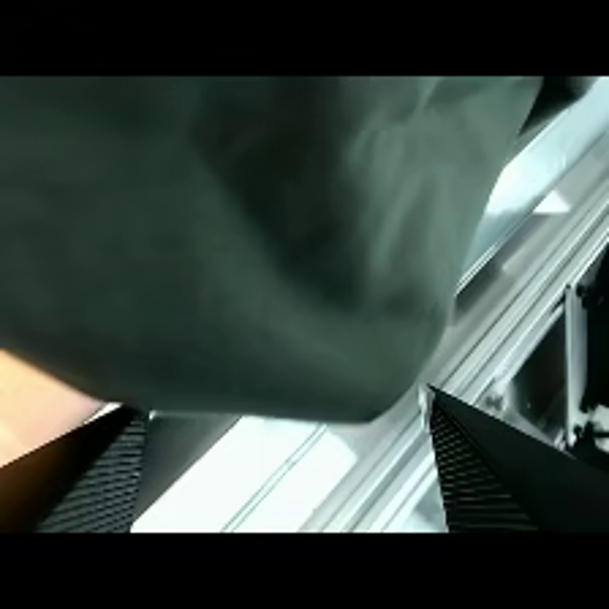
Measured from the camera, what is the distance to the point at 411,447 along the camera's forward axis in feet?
1.091

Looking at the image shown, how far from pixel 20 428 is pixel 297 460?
120 mm

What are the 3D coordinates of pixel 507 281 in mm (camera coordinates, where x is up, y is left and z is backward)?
(19, -129, -377)

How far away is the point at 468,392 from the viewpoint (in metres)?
0.350

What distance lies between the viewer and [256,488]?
0.264m

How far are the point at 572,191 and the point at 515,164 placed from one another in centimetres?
8.5

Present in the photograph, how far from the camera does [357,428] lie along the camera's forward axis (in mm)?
302

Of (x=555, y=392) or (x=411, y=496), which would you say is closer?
(x=411, y=496)

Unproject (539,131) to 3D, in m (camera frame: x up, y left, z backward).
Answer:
(0.100, -0.139, -0.355)

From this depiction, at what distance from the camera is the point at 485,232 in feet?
1.125

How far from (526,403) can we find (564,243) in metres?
0.109

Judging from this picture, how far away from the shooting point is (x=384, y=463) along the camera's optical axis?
0.323m

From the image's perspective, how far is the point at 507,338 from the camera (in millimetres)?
374

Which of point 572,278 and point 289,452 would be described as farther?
point 572,278

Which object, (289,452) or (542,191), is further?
(542,191)

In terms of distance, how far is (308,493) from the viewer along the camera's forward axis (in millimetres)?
289

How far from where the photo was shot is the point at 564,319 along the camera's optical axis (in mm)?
416

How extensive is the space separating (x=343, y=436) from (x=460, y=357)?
0.097 metres

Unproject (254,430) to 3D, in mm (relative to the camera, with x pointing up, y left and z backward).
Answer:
(-45, 12, -254)

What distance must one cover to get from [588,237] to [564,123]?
0.083 m

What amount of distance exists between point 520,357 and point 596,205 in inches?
5.32
